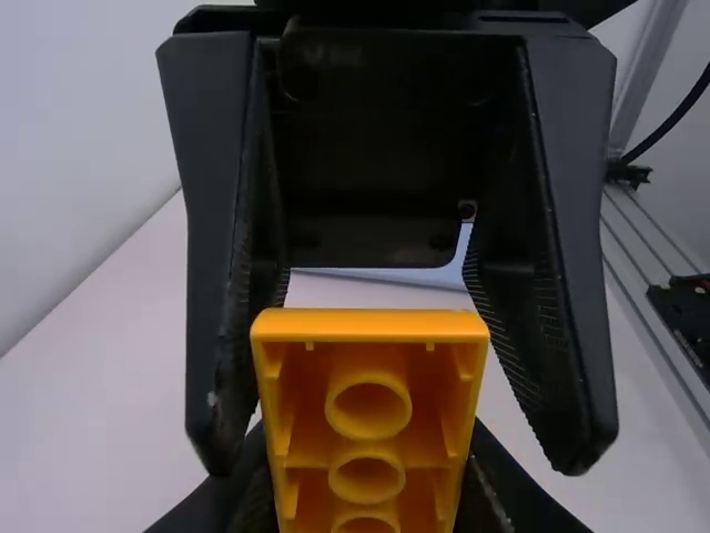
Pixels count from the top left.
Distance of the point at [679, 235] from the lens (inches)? Approximately 26.3 in.
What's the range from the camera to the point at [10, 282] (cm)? I'd say 44.6 cm.
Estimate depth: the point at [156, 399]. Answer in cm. Depth: 39.4 cm.
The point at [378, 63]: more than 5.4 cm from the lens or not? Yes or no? yes
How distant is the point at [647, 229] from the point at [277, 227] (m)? That's roughly 0.739 m.
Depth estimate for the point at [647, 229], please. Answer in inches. Around 26.7 in.
